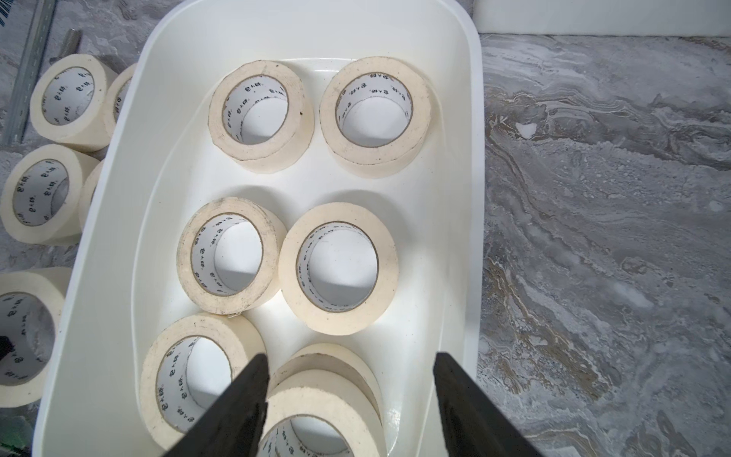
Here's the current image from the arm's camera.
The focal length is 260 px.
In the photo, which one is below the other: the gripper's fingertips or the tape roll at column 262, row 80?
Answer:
In the photo, the gripper's fingertips are below the tape roll at column 262, row 80.
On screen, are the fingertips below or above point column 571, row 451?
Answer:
The fingertips appear above point column 571, row 451 in the photo.
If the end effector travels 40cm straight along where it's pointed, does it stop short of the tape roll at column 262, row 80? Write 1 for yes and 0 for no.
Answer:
0
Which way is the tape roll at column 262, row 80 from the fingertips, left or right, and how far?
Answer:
About 112mm to the left.
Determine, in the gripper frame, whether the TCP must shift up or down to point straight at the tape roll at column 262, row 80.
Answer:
It's up in the gripper's frame.
